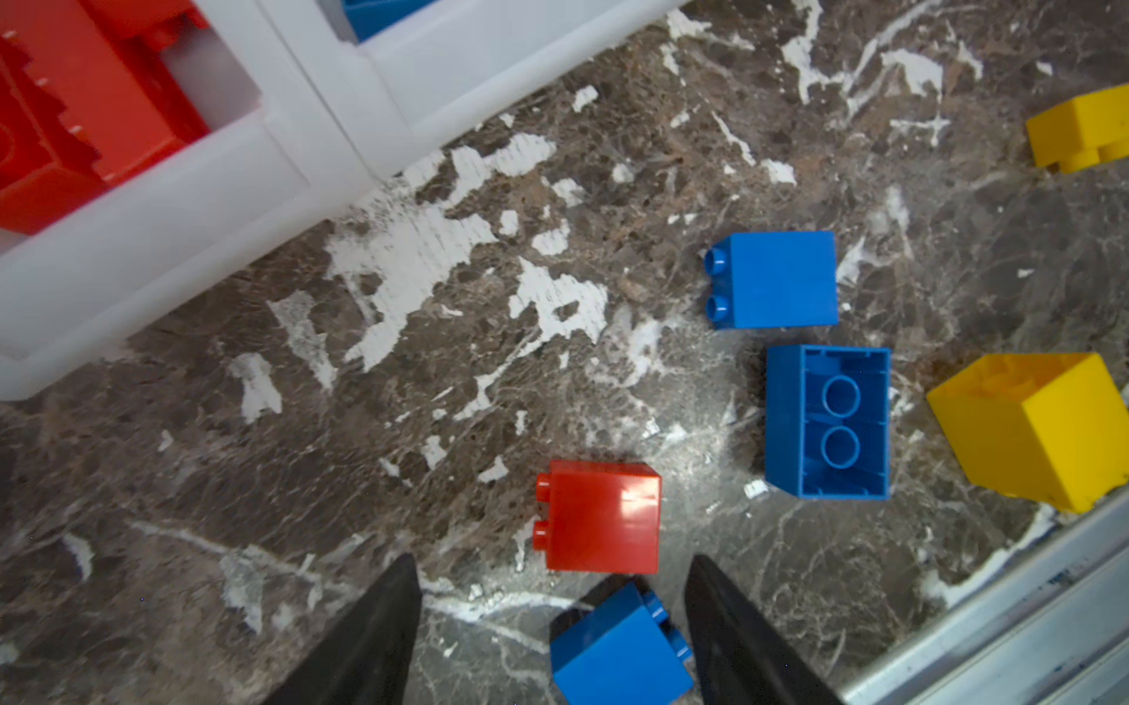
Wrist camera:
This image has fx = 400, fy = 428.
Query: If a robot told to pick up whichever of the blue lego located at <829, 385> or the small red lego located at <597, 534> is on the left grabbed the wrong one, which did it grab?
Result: The blue lego
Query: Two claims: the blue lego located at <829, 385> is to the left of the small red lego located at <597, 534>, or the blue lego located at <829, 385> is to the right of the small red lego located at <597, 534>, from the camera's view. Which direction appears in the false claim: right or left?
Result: Left
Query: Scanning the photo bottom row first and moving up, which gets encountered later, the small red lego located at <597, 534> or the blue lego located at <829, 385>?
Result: The blue lego
